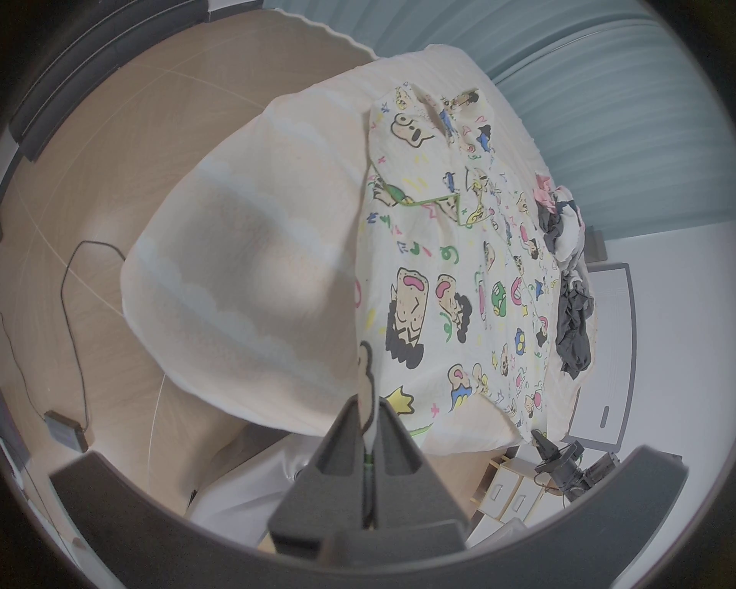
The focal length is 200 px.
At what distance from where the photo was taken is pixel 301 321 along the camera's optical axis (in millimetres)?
126

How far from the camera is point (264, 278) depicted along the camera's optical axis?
0.388ft

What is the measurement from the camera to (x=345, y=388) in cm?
13.8

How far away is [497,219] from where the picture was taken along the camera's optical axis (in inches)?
10.23

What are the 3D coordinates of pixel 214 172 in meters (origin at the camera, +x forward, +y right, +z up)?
(0.109, -0.112, 0.089)

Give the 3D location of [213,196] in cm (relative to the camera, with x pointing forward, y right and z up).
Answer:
(10.7, -10.6, 6.7)

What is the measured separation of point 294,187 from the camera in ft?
0.432

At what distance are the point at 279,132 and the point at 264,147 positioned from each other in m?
0.023

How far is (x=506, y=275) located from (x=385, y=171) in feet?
0.771

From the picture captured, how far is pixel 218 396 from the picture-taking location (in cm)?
11.7

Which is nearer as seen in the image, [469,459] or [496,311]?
[496,311]

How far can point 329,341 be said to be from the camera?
0.133 metres

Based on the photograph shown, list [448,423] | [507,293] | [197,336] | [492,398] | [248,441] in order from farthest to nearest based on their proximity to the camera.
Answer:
[248,441] > [507,293] > [492,398] > [448,423] > [197,336]

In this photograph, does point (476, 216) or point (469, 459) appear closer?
point (476, 216)

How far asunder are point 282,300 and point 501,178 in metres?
0.444

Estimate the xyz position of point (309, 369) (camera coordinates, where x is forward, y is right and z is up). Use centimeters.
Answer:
(12.7, -3.9, -5.1)

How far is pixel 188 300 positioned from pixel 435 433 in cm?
26.3

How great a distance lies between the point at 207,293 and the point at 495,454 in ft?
6.055

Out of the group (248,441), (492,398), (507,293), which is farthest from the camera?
(248,441)

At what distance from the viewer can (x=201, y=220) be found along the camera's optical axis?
103 millimetres

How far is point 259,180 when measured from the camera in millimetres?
121

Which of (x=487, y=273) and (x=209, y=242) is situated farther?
(x=487, y=273)

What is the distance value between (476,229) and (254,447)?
53.3cm
